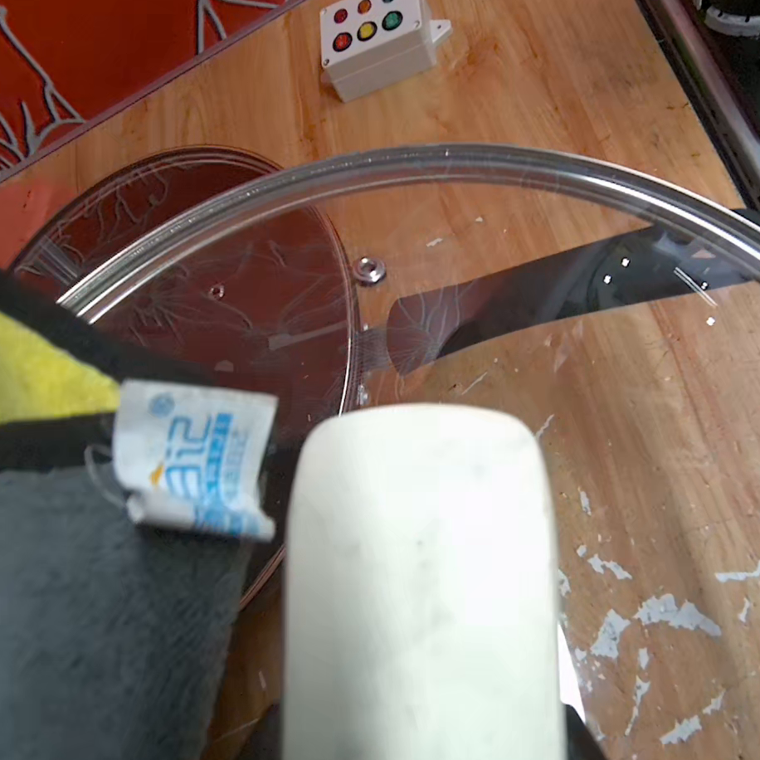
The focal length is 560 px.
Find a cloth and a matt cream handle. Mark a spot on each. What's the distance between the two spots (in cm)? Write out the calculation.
Cloth: pixel (47, 623), depth ≈ 9.1 cm
Matt cream handle: pixel (417, 623), depth ≈ 7.6 cm
Difference across the image ≈ 6.1 cm
Depth difference = 9.1 - 7.6 = 1.5 cm
Straight-line distance = √(difference across the image² + depth difference²) = √(6.1² + 1.5²) = 6.3 cm
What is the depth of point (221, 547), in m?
0.108
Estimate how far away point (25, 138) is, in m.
0.633
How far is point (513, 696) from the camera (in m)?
0.075
